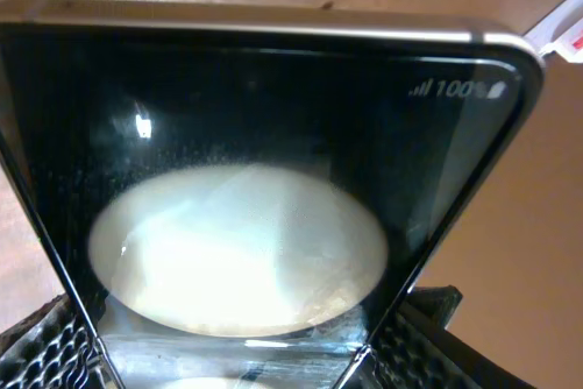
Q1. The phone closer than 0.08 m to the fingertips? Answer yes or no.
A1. yes

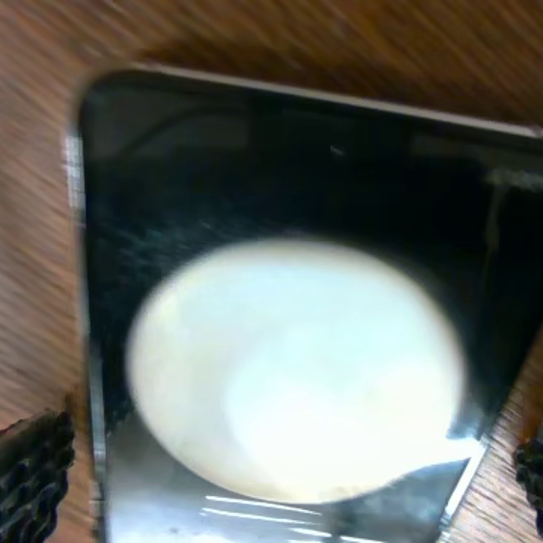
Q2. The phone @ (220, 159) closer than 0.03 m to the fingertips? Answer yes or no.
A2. no

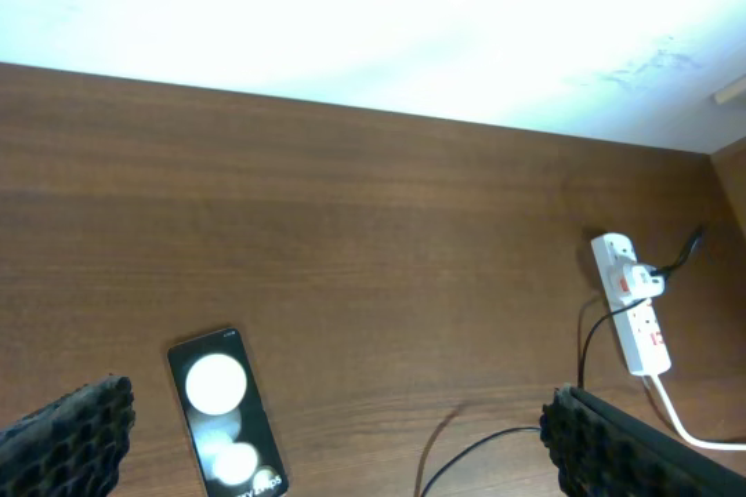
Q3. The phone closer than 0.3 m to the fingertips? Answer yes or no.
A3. no

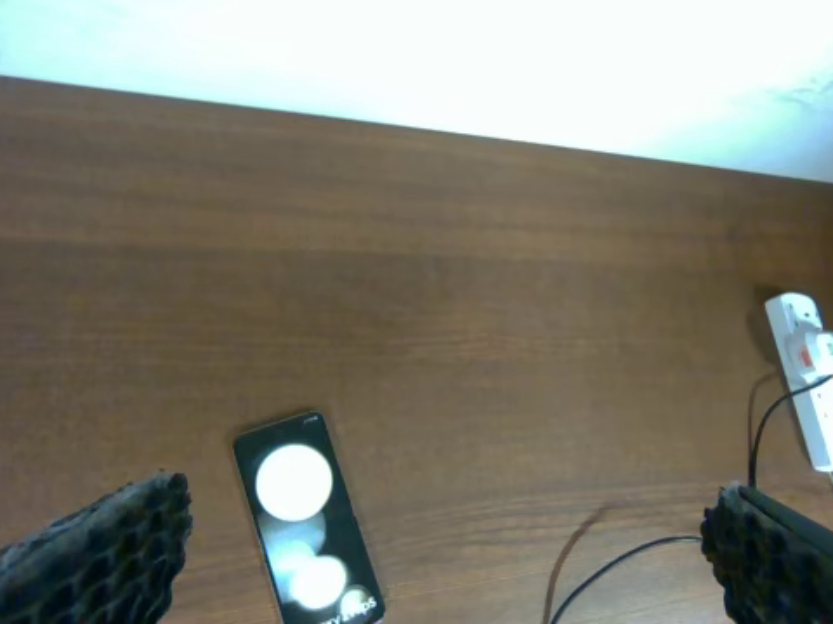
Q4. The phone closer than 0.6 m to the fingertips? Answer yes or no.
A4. yes

